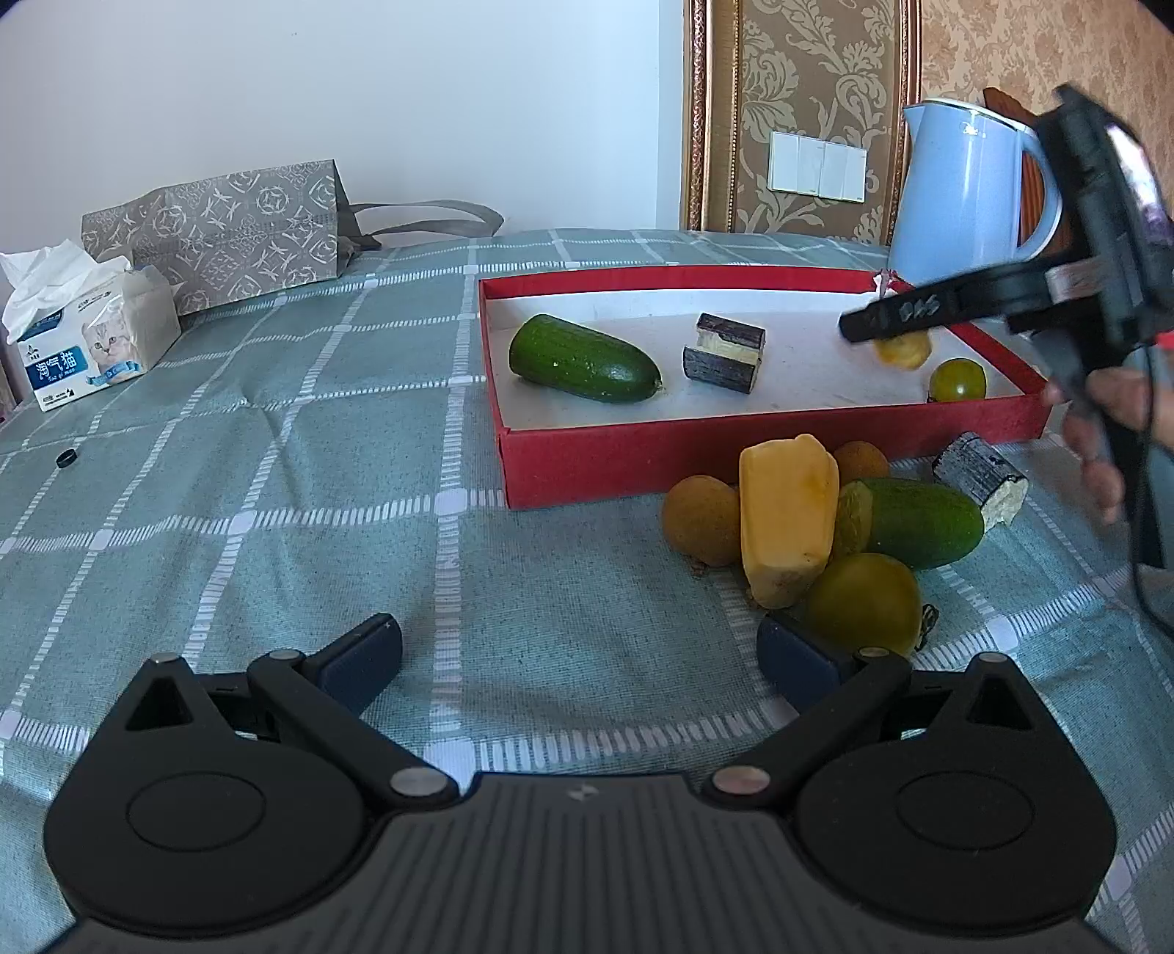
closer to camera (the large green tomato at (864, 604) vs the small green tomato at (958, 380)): large green tomato
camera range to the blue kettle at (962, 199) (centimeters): 42
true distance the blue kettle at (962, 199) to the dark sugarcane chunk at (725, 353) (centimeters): 45
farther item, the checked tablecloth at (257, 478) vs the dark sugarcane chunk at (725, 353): dark sugarcane chunk
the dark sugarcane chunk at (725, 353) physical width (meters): 0.03
